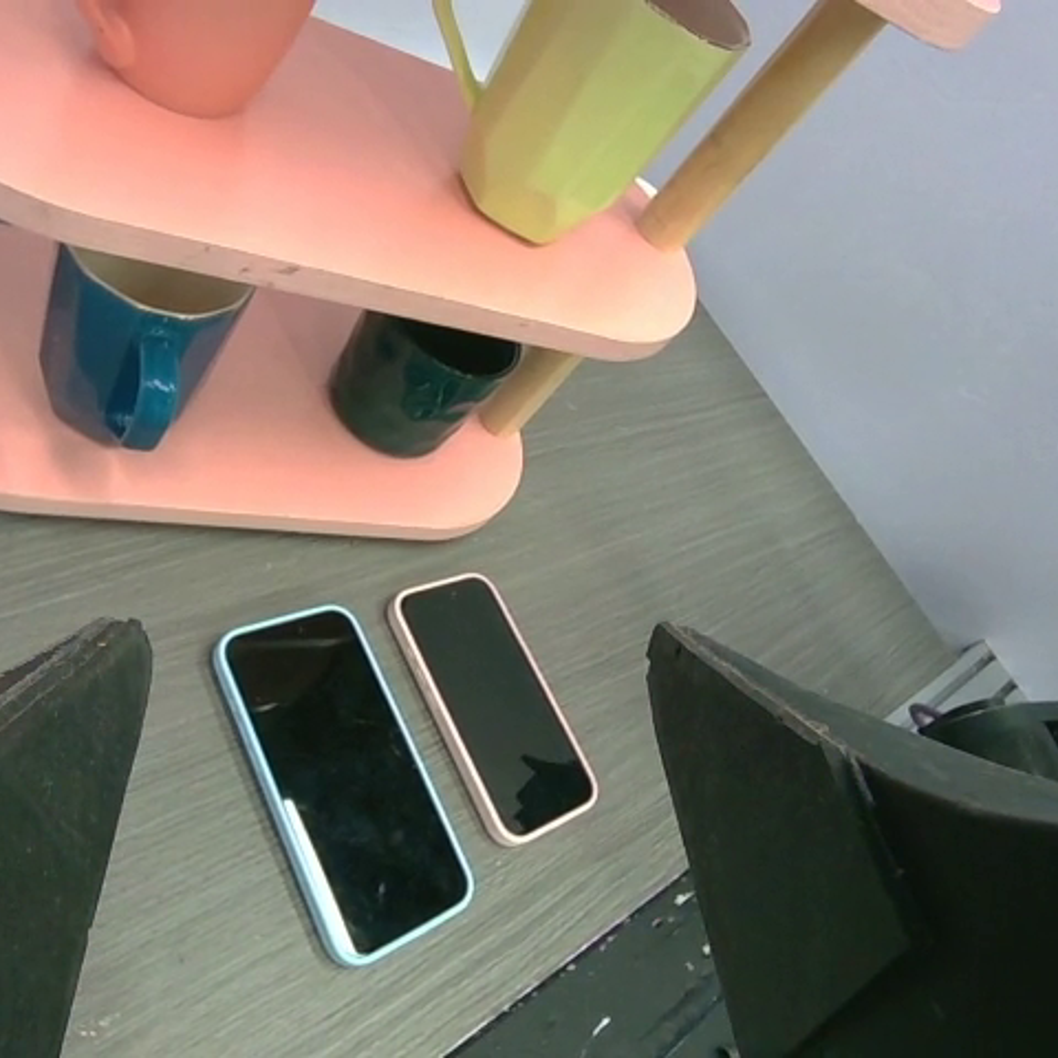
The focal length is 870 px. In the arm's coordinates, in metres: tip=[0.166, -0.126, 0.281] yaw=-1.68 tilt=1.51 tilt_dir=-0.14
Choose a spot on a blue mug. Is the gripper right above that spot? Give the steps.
Blue mug: at (137, 329)
Where the gripper would land: (99, 932)
Gap right in the image ≈ -0.049 m (as if seen from straight overhead; perspective puts the point's pixel right of the landing spot)
Gap up in the image ≈ 0.196 m
Image right, in the arm's axes = (cos(yaw), sin(yaw)) = (cos(-1.68), sin(-1.68)) = (-0.109, -0.994)
Image up, in the arm's axes = (-sin(yaw), cos(yaw)) = (0.994, -0.109)
Move = gap right × image right + gap up × image up = -0.049 × (-0.109, -0.994) + 0.196 × (0.994, -0.109) = (0.200, 0.027) m
Goal = tip + move = (0.166, -0.126) + (0.200, 0.027) = (0.366, -0.099) m
Length of the move = √(0.200² + 0.027²) = 0.202 m
Lined up (within 0.02 m)? 0.202 ≥ 0.02, so no
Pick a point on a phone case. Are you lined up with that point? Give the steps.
Phone case: at (298, 849)
Where the gripper would land: (99, 932)
Gap right in the image ≈ 0.078 m
Gap up in the image ≈ 0.040 m
Image right, in the arm's axes = (cos(yaw), sin(yaw)) = (cos(-1.68), sin(-1.68)) = (-0.109, -0.994)
Image up, in the arm's axes = (-sin(yaw), cos(yaw)) = (0.994, -0.109)
Move = gap right × image right + gap up × image up = 0.078 × (-0.109, -0.994) + 0.040 × (0.994, -0.109) = (0.031, -0.082) m
Goal = tip + move = (0.166, -0.126) + (0.031, -0.082) = (0.197, -0.208) m
Length of the move = √(0.031² + (-0.082)²) = 0.088 m
Lined up (within 0.02 m)? 0.088 ≥ 0.02, so no
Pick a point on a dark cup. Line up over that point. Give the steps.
Dark cup: at (406, 380)
Where the gripper would land: (99, 932)
Gap right in the image ≈ 0.090 m
Gap up in the image ≈ 0.264 m
Image right, in the arm's axes = (cos(yaw), sin(yaw)) = (cos(-1.68), sin(-1.68)) = (-0.109, -0.994)
Image up, in the arm's axes = (-sin(yaw), cos(yaw)) = (0.994, -0.109)
Move = gap right × image right + gap up × image up = 0.090 × (-0.109, -0.994) + 0.264 × (0.994, -0.109) = (0.253, -0.118) m
Goal = tip + move = (0.166, -0.126) + (0.253, -0.118) = (0.419, -0.244) m
Length of the move = √(0.253² + (-0.118)²) = 0.279 m
Already lined up (within 0.02 m)? 0.279 ≥ 0.02, so no
